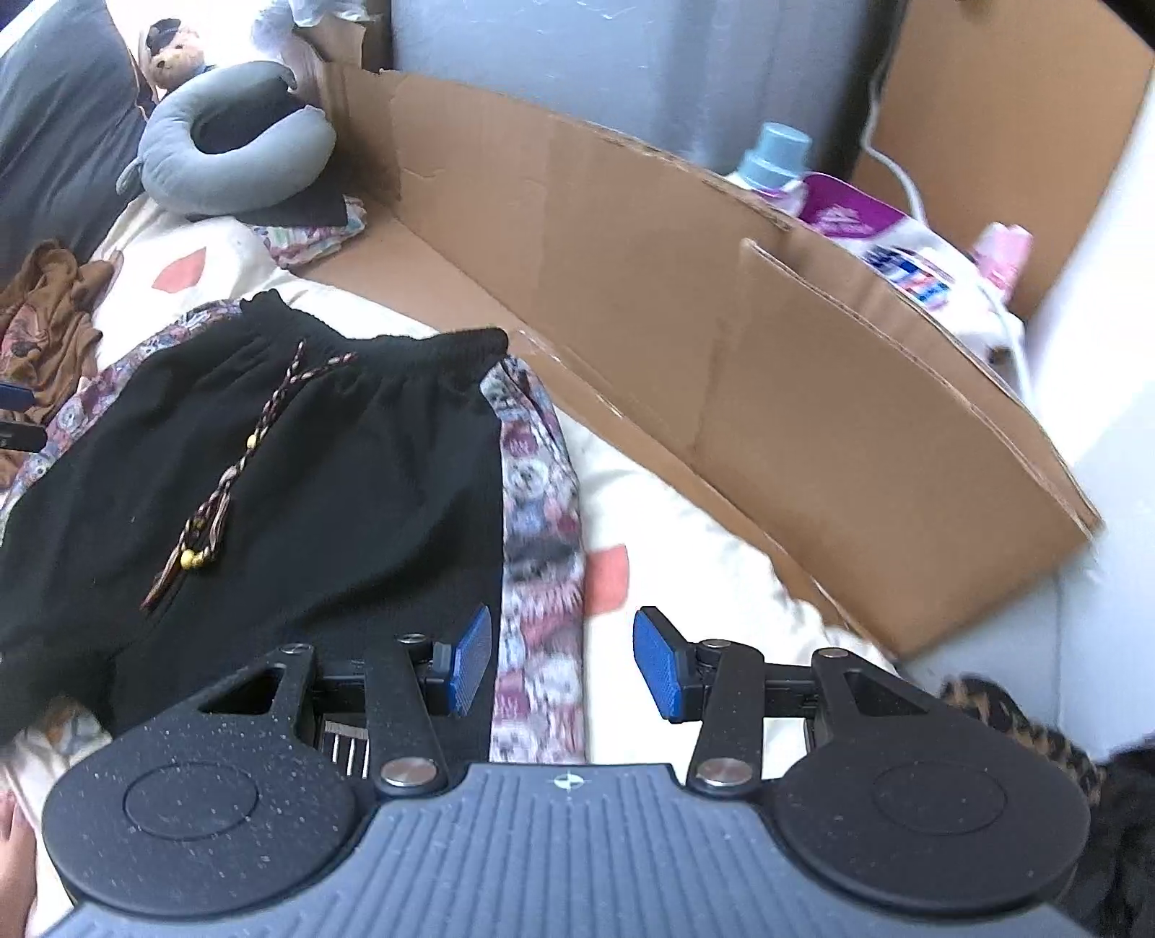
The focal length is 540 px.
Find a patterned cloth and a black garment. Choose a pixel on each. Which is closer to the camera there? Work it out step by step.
Patterned cloth: at (539, 714), depth ≈ 27.7 cm
Black garment: at (362, 529), depth ≈ 32.8 cm
Compare the depths: 27.7 < 32.8
Closer to the camera: patterned cloth
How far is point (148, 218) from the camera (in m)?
0.484
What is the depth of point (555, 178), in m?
0.386
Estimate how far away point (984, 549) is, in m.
0.228
